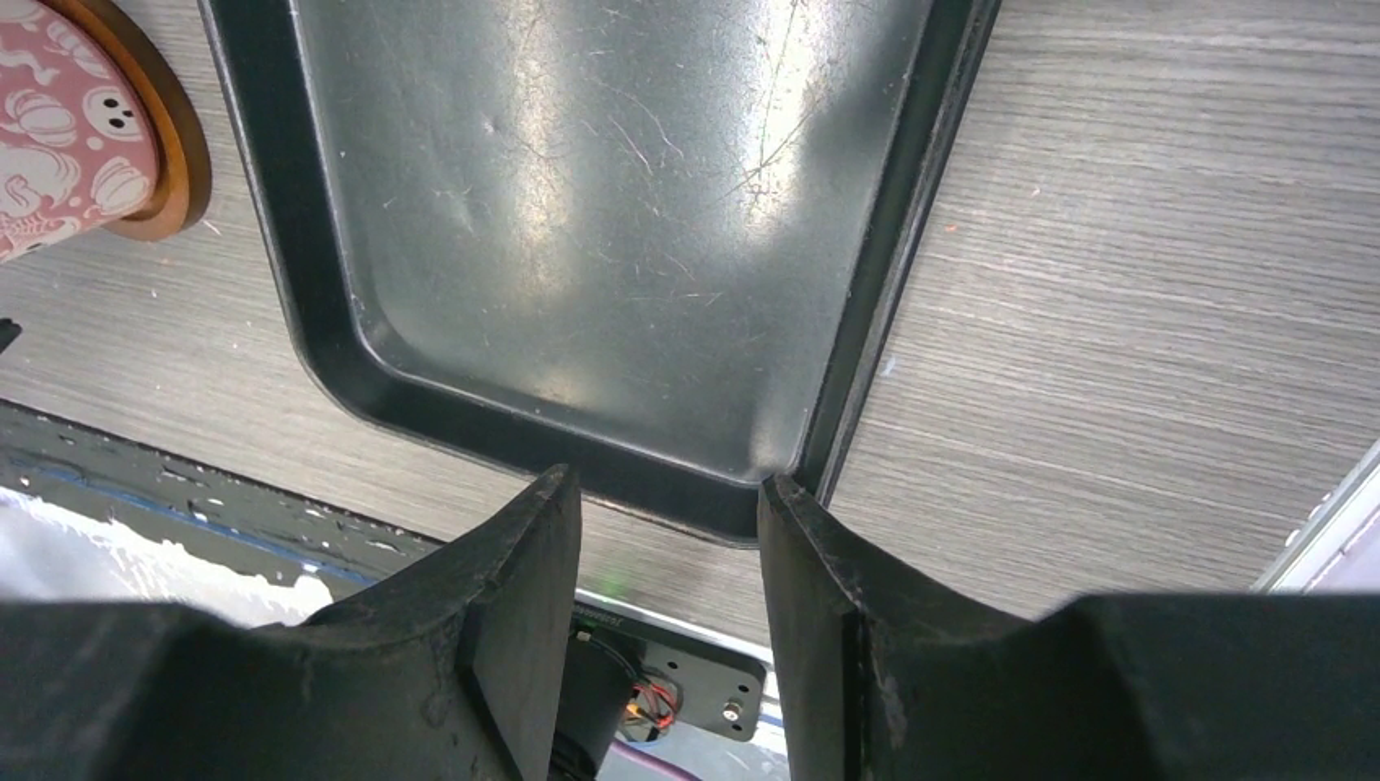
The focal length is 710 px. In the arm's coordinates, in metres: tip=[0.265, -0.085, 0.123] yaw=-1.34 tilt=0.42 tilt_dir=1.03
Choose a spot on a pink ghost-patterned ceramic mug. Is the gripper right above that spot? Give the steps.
Pink ghost-patterned ceramic mug: at (78, 142)
Where the gripper would land: (776, 273)
Error right in the picture ≈ -0.255 m
Error up in the picture ≈ 0.035 m
Picture right, in the arm's axes = (cos(yaw), sin(yaw)) = (cos(-1.34), sin(-1.34)) = (0.229, -0.973)
Picture up, in the arm's axes = (-sin(yaw), cos(yaw)) = (0.973, 0.229)
Move = error right × picture right + error up × picture up = -0.255 × (0.229, -0.973) + 0.035 × (0.973, 0.229) = (-0.024, 0.256) m
Goal = tip + move = (0.265, -0.085) + (-0.024, 0.256) = (0.241, 0.171) m
Distance to move = √((-0.024)² + 0.256²) = 0.257 m
Lined up (within 0.02 m)? 0.257 ≥ 0.02, so no
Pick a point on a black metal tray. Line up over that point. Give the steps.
Black metal tray: at (591, 194)
Where the gripper would land: (776, 273)
Error right in the picture ≈ -0.068 m
Error up in the picture ≈ 0.021 m
Picture right, in the arm's axes = (cos(yaw), sin(yaw)) = (cos(-1.34), sin(-1.34)) = (0.229, -0.973)
Picture up, in the arm's axes = (-sin(yaw), cos(yaw)) = (0.973, 0.229)
Move = error right × picture right + error up × picture up = -0.068 × (0.229, -0.973) + 0.021 × (0.973, 0.229) = (0.005, 0.071) m
Goal = tip + move = (0.265, -0.085) + (0.005, 0.071) = (0.270, -0.014) m
Distance to move = √(0.005² + 0.071²) = 0.071 m
Already lined up (within 0.02 m)? 0.071 ≥ 0.02, so no
